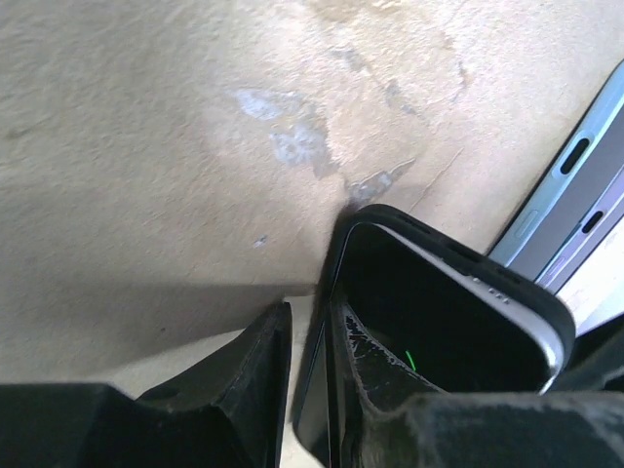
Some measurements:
(1) how far away is the surface at (x=553, y=273) from the camera in this shot
A) 313 millimetres B) 1304 millimetres C) 153 millimetres D) 639 millimetres
Solution: A
(2) The surface at (x=513, y=256) is how far from the camera?
A) 151 millimetres B) 227 millimetres
Solution: B
(3) Report the depth difference of the surface at (x=481, y=191) with respect to the surface at (x=475, y=87).
A) 49 millimetres B) 29 millimetres C) 17 millimetres D) 10 millimetres
Solution: A
(4) Please estimate how far the surface at (x=553, y=273) lies from the surface at (x=605, y=306).
A) 350 millimetres B) 571 millimetres
Solution: B
(5) If you measured from the camera, would the surface at (x=605, y=306) or the surface at (x=303, y=318) be closer?
A) the surface at (x=605, y=306) B) the surface at (x=303, y=318)
Solution: B
(6) Can you measure the surface at (x=481, y=191) to the surface at (x=475, y=87)?
A) 164 millimetres B) 61 millimetres C) 268 millimetres D) 100 millimetres
Solution: B
